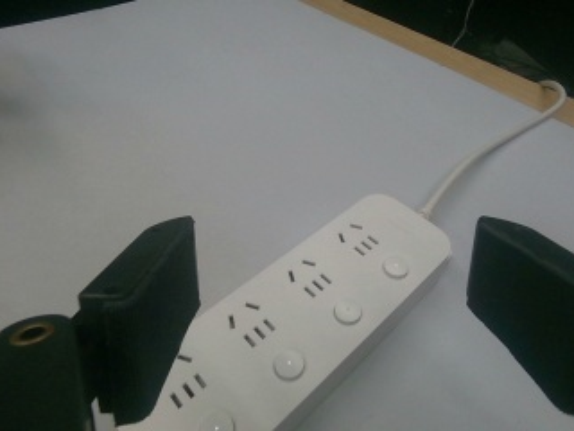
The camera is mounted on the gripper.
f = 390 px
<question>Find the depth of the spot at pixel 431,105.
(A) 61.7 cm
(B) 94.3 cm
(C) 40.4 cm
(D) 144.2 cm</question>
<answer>C</answer>
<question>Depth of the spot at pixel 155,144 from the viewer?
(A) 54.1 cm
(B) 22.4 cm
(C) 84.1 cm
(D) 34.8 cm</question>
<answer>D</answer>
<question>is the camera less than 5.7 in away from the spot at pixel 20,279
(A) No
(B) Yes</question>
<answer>A</answer>
